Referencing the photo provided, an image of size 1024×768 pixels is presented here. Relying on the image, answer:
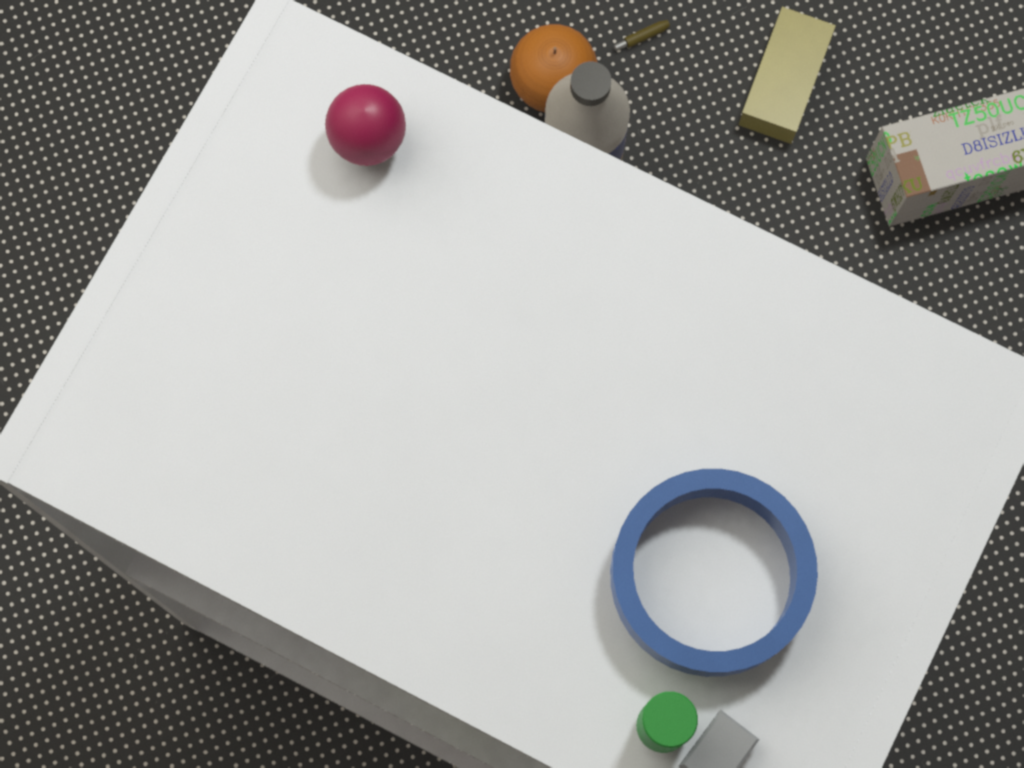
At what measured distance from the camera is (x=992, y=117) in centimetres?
161.4

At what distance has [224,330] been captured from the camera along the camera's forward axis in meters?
0.991

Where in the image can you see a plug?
[643, 35]

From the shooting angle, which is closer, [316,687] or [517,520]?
[517,520]

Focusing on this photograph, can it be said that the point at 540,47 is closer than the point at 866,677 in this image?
No

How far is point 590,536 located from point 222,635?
0.673 meters

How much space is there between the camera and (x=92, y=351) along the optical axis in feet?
3.243

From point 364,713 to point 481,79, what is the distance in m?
0.534

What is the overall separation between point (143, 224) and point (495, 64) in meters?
0.744

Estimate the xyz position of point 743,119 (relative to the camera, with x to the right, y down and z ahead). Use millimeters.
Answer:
(191, -218, 1676)

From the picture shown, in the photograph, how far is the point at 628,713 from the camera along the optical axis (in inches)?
37.38

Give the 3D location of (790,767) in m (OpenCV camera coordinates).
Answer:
(0.130, 0.178, 0.944)

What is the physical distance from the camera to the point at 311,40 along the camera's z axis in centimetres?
102.7

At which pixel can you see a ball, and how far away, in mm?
(365, 124), 975 mm

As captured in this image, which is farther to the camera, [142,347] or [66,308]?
[66,308]

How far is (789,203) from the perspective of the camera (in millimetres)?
1676

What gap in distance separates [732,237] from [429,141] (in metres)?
0.158

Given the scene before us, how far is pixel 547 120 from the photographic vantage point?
1544 mm

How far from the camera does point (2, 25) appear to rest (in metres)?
1.709
